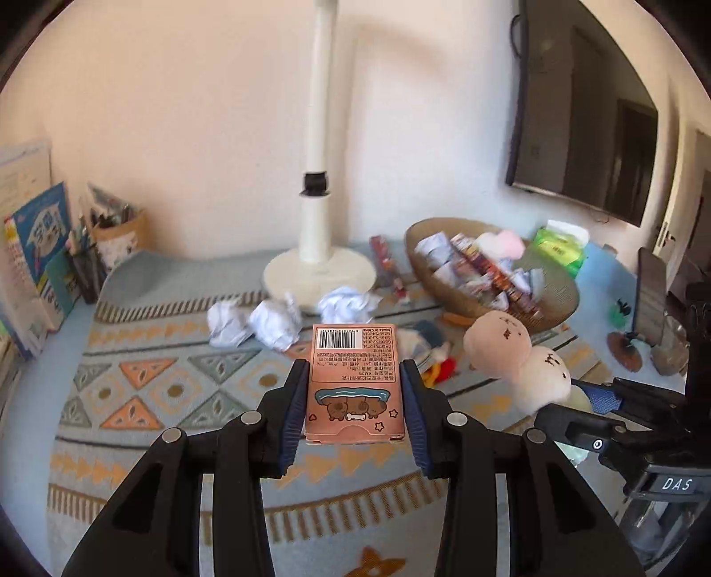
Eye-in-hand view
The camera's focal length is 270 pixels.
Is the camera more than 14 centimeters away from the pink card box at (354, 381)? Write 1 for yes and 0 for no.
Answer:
0
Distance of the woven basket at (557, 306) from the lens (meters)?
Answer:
0.301 meters.
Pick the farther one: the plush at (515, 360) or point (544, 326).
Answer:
Point (544, 326).
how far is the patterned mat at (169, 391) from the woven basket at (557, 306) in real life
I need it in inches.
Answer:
18.9 inches.
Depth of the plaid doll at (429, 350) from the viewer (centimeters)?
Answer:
23.3 centimeters.
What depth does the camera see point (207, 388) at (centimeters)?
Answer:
22.8 centimeters.
